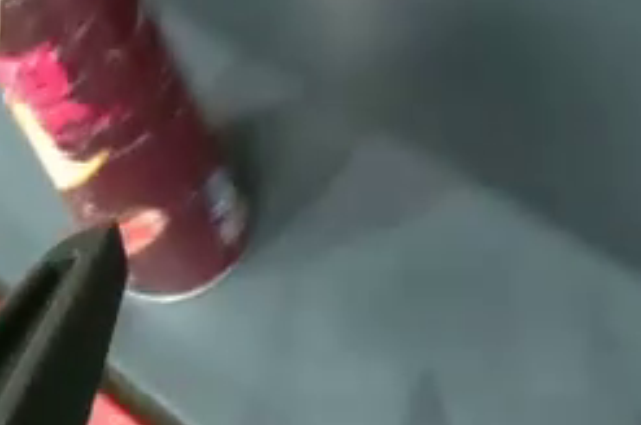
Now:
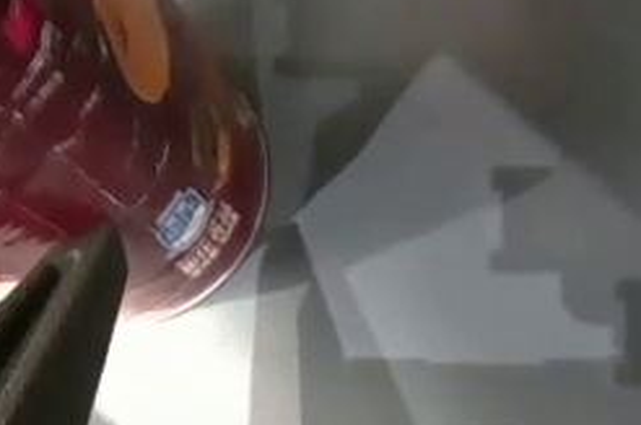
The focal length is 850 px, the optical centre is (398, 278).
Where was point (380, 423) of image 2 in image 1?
[293, 297]
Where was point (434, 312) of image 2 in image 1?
[323, 235]
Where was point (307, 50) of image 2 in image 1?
[239, 110]
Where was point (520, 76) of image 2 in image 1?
[367, 108]
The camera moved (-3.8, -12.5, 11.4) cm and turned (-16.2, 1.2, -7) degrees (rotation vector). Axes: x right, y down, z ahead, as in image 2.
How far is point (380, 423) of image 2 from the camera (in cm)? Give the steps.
In image 1: (293, 297)
Lens distortion: small
Without the rotation = (293, 297) rotated by (16.2, -1.2, 7) degrees = (284, 37)
Shift in y = 37 - 423 = -386 px
Pixels from centre = 37 - 278 = -241 px
Depth = (focal length × move down - pixels from centre × move ahead) / shift = (850 × (-12.5) - (-241) × 11.4) / (-386) = (-10625 - (-2747.4)) / (-386) = -7877.6 / (-386) = 20.4 cm
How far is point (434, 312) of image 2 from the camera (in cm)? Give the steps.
In image 1: (323, 235)
Lens distortion: small
Without the rotation = (323, 235) rotated by (16.2, -1.2, 7) degrees = (322, -27)
Shift in y = -27 - 312 = -339 px
Pixels from centre = -27 - 278 = -305 px
Depth = (focal length × move down - pixels from centre × move ahead) / shift = (850 × (-12.5) - (-305) × 11.4) / (-339) = (-10625 - (-3477)) / (-339) = -7148 / (-339) = 21.1 cm
